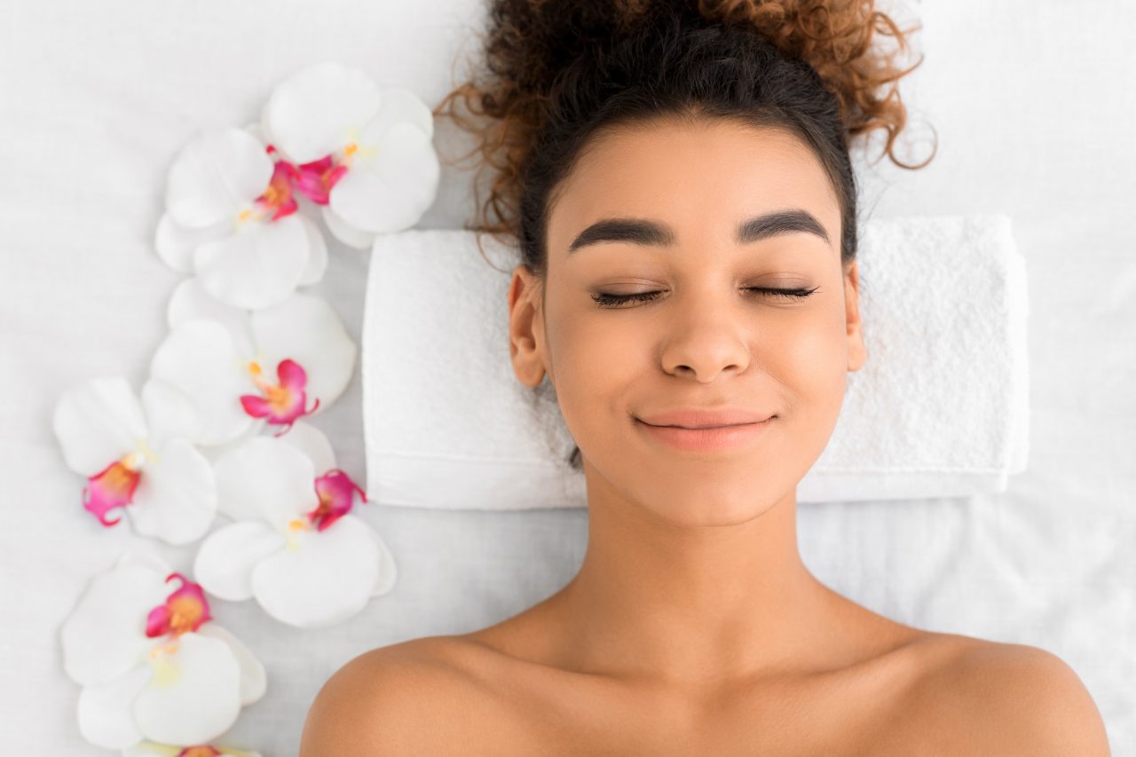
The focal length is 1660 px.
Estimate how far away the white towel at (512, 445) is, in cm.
79.1
